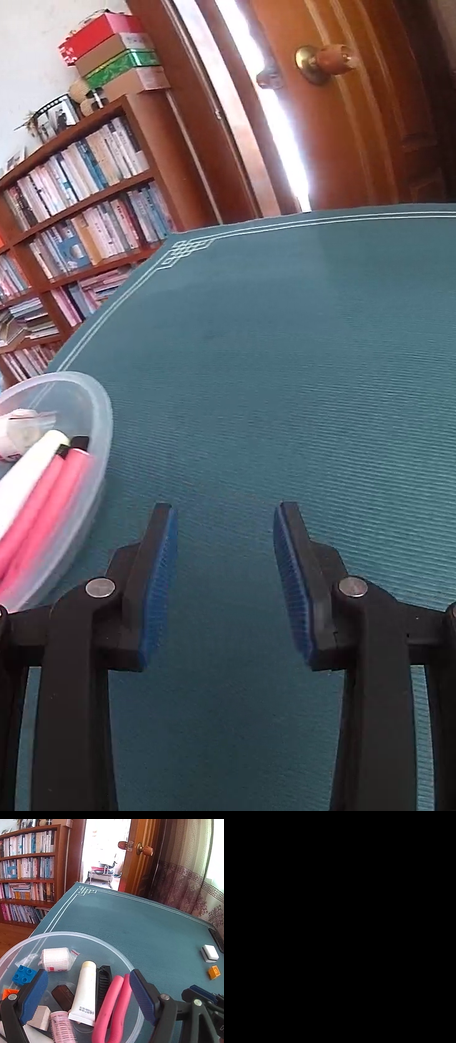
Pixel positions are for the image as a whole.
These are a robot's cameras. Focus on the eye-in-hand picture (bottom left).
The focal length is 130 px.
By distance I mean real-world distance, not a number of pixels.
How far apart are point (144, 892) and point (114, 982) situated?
3.266 ft

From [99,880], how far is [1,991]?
3.334 metres

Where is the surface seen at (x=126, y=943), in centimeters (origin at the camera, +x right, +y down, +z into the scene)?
(3.4, 2.9, 28.4)

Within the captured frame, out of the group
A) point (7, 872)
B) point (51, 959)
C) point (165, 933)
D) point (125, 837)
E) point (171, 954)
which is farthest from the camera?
point (125, 837)

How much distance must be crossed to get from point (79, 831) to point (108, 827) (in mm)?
3044

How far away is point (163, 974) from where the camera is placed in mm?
239

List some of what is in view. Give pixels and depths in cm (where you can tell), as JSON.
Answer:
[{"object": "orange brick", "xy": [214, 971]}, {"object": "bent pink foam roller", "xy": [104, 1017], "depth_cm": 12.7}, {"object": "bookshelf", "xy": [18, 878], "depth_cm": 93.2}, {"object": "white tube", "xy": [84, 994], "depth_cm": 14.1}, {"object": "pink hair curler", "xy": [66, 1036], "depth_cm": 9.9}, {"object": "blue brick", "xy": [23, 976], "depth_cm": 14.2}]

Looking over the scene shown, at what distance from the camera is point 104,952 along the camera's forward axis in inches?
8.44

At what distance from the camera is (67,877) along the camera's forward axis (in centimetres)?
115.0

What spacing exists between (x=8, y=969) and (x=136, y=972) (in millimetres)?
185

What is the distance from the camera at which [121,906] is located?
1.378 feet

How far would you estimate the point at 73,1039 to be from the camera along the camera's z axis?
0.099 meters

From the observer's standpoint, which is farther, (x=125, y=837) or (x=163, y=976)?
(x=125, y=837)

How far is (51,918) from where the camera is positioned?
0.971 ft

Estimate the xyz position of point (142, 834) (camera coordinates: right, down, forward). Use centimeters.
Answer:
(17.9, -48.8, 50.1)

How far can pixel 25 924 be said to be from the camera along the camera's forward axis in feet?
4.044

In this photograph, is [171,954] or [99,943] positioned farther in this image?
[171,954]

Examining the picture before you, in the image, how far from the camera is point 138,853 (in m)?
0.555
